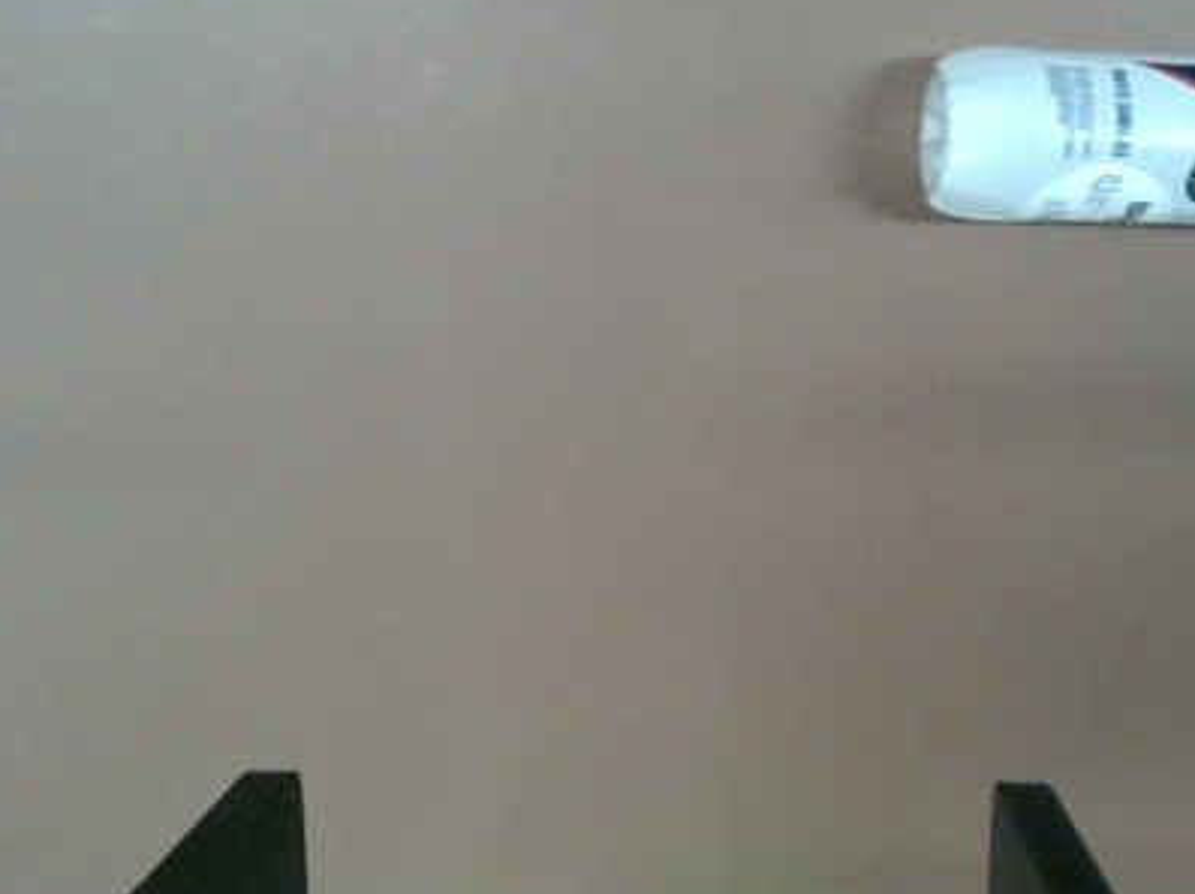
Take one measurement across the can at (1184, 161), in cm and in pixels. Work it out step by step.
Real size ≈ 7.0 cm
Edge pixels: (1183, 223), (1187, 57)
Apparent size = √((1187 - 1183)² + (223 - 57)²) = 166 px
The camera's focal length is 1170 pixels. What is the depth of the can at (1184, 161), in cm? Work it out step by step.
Depth = focal length · real size / apparent size = 1170 · 7.0 / 166 = 49.3 cm
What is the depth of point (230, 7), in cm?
53.4
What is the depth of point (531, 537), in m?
0.615
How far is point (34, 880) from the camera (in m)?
0.675
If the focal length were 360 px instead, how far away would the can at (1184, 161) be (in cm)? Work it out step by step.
Depth = focal length · real size / apparent size = 360 · 7.0 / 166 = 15.2 cm
